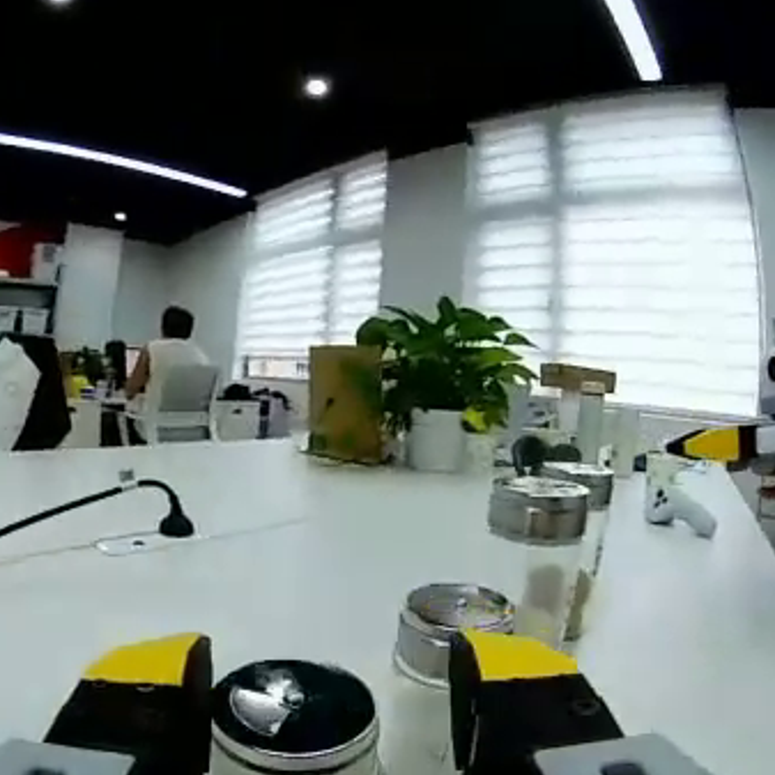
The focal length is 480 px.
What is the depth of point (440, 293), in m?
2.814
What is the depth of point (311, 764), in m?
0.087
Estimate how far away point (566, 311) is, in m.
2.300
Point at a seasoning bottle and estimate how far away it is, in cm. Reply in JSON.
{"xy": [419, 764], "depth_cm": 15.5}
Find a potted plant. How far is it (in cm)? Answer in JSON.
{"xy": [449, 366], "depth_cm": 93.8}
